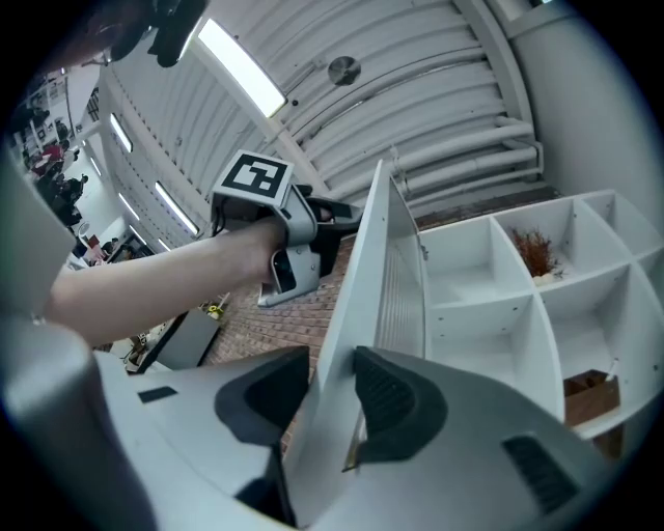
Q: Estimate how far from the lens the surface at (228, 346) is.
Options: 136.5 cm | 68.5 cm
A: 136.5 cm
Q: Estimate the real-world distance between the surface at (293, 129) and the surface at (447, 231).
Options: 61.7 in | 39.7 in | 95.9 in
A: 61.7 in
